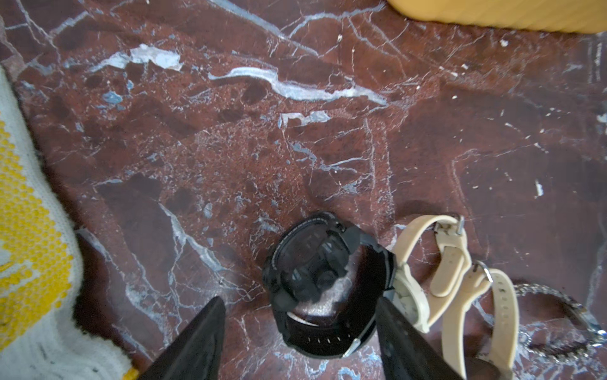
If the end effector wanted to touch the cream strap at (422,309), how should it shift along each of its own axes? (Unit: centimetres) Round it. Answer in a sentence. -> Measured from the fingertips in gripper coordinates, the cream strap at (422,309) lies 7 cm to the right, 2 cm down and 1 cm forward.
